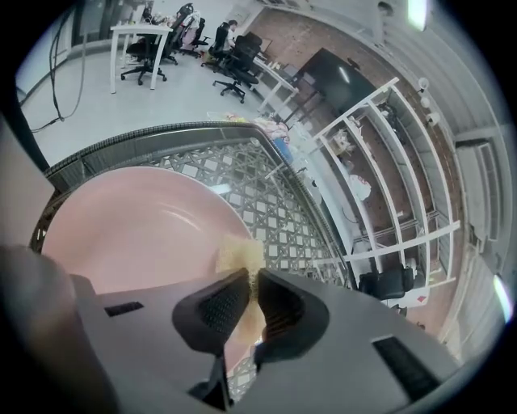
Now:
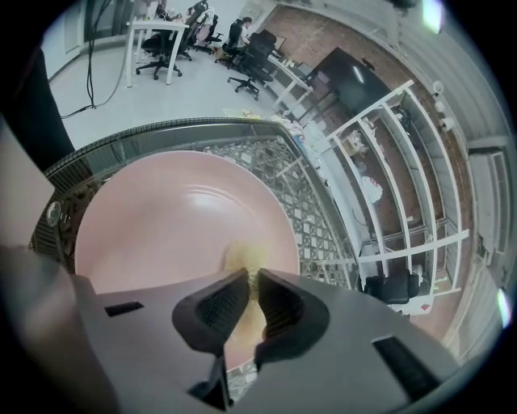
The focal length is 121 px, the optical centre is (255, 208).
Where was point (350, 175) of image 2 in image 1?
[337, 174]
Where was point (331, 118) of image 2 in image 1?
[317, 118]
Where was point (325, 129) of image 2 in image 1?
[312, 130]
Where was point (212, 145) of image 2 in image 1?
[172, 155]
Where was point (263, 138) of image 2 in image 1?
[234, 142]
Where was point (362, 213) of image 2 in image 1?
[351, 211]
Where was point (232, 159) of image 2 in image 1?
[194, 168]
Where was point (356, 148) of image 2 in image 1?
[343, 147]
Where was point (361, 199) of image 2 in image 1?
[350, 197]
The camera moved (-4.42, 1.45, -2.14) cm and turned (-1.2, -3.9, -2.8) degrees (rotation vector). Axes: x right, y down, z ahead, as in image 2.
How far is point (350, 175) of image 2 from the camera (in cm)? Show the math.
Match in image 1: (337, 174)
Lens distortion: too large to triangulate
Estimated depth ~ 183.6 cm
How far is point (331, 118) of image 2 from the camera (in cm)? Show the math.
Match in image 1: (317, 118)
Lens distortion: too large to triangulate
Estimated depth ~ 170.1 cm
